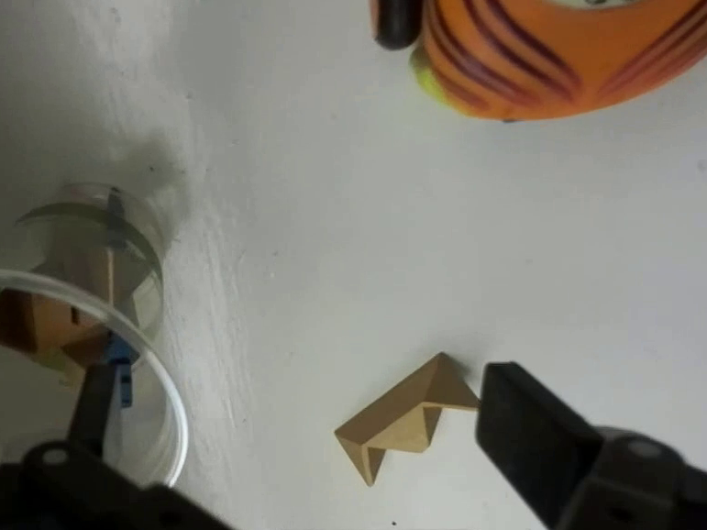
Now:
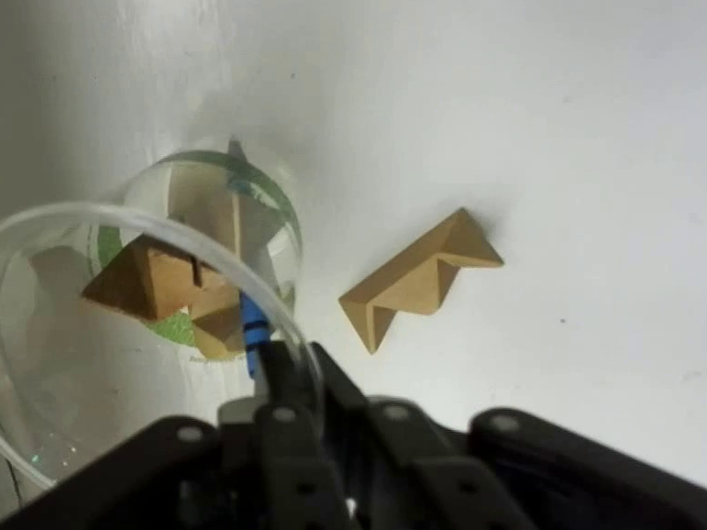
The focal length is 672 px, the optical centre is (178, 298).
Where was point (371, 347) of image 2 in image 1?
[369, 480]
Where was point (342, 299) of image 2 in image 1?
[338, 433]
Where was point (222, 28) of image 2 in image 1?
[206, 220]
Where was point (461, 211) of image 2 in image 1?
[441, 356]
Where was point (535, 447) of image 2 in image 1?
on the gripper
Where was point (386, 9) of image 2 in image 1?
[356, 200]
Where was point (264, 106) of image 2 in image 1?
[251, 281]
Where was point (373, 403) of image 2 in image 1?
on the gripper
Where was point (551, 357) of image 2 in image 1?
hidden
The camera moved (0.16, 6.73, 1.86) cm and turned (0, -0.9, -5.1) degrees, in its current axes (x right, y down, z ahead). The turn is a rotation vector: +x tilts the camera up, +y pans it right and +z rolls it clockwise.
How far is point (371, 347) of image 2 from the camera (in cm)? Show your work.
Match in image 1: (369, 480)
Lens distortion: small
Without the rotation = (369, 480) rotated by (0, 0.9, 5.1) degrees = (363, 498)
Disparity in y = 498 - 347 = 151 px
Pixels from centre = 498 - 298 = 200 px
Depth = (focal length · move down - pixels from centre · move ahead) / disparity = (672 · 6.73 - 200 · 1.86) / 151 = (4522.56 - 372) / 151 = 4150.56 / 151 = 27.5 cm
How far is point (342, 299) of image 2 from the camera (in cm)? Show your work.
Match in image 1: (338, 433)
Lens distortion: small
Without the rotation = (338, 433) rotated by (0, 0.9, 5.1) degrees = (336, 448)
Disparity in y = 448 - 299 = 149 px
Pixels from centre = 448 - 298 = 150 px
Depth = (focal length · move down - pixels from centre · move ahead) / disparity = (672 · 6.73 - 150 · 1.86) / 149 = (4522.56 - 279) / 149 = 4243.56 / 149 = 28.5 cm
